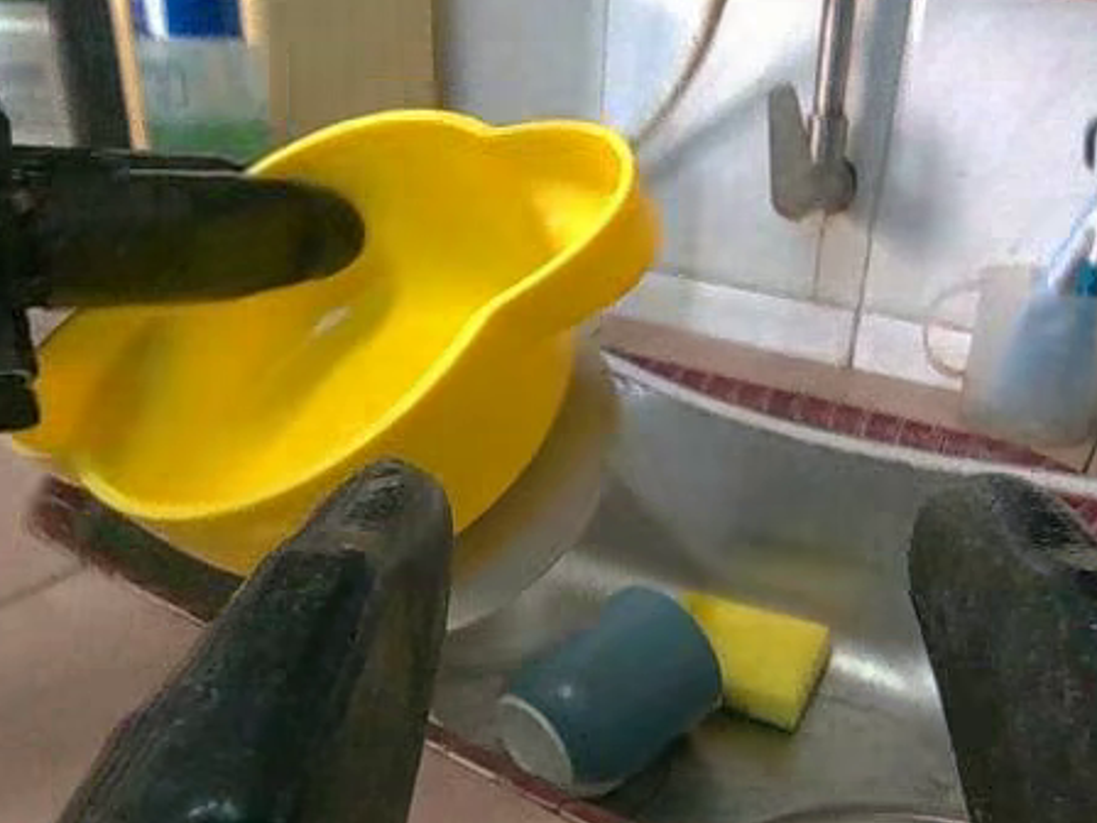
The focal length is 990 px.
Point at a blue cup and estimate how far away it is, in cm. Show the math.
Pixel: (603, 704)
Endpoints: (566, 643), (657, 755)
Size in pixels = sqrt((657 - 566)^2 + (755 - 643)^2) = 144 px
Real size ≈ 7.1 cm
Depth = focal length * real size / size in pixels = 990 * 7.1 / 144 = 48.8 cm
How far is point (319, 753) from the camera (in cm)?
6.1
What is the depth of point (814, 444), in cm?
52.9
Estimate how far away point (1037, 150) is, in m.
0.517
